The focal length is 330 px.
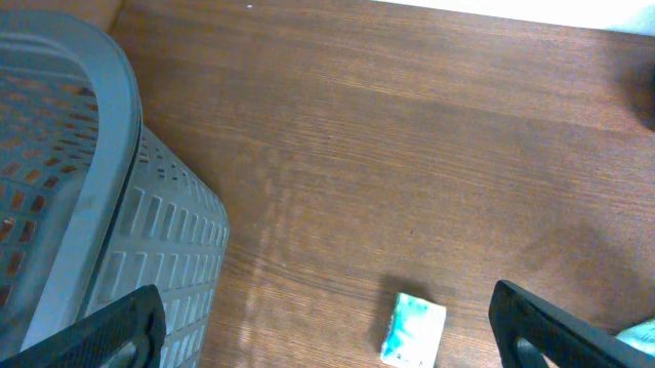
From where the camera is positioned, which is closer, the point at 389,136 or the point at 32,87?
the point at 32,87

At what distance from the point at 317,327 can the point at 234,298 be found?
106mm

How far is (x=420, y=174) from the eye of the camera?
0.421 metres

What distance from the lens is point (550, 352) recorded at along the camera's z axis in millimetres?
70

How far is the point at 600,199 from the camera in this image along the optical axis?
39.3 centimetres

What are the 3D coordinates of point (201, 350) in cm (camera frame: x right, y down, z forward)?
(-14.8, 19.5, 38.9)

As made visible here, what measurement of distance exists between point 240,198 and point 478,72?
362mm

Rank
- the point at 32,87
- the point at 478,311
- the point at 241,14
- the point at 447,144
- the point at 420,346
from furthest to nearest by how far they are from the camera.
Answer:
the point at 241,14 → the point at 447,144 → the point at 478,311 → the point at 420,346 → the point at 32,87

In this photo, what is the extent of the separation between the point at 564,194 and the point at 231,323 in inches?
16.93

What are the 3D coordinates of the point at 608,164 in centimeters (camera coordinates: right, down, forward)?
(34.5, -2.4, 40.2)

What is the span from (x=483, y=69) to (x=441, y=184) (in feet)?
0.574

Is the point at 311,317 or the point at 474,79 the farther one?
the point at 474,79

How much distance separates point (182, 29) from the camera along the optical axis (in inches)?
20.29

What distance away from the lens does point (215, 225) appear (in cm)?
35.4

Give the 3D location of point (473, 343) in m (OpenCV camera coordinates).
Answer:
(0.162, 0.178, 0.366)

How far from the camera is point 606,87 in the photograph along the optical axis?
0.427m

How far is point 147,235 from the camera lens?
213mm

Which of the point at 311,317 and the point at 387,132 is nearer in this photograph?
the point at 311,317

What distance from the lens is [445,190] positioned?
413mm

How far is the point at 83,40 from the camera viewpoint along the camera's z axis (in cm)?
17.0

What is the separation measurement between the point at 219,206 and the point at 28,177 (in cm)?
20.9

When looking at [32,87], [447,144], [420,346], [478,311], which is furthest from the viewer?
[447,144]
